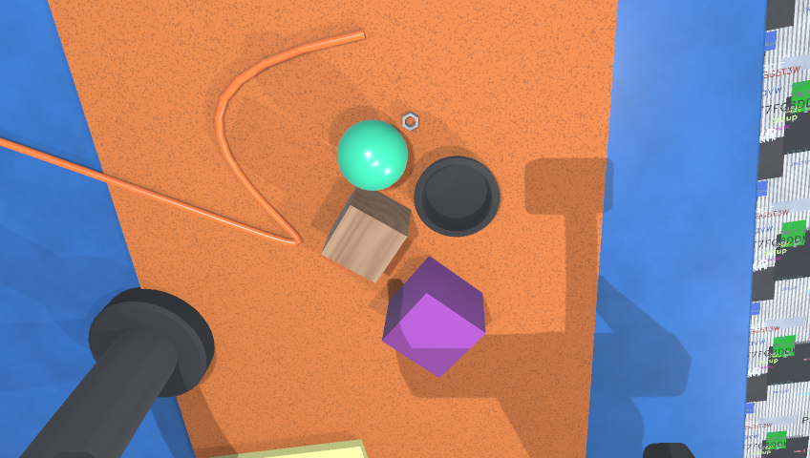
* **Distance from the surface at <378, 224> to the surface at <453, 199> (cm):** 6
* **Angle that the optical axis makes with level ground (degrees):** 63
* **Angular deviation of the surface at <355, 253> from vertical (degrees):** 90
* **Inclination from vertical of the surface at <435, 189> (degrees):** 90
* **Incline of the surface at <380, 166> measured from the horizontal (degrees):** 20
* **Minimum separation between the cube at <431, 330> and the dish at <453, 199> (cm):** 3
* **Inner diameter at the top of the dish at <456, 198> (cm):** 5
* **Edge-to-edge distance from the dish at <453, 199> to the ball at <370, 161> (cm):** 1
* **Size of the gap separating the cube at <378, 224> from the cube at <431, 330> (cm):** 3
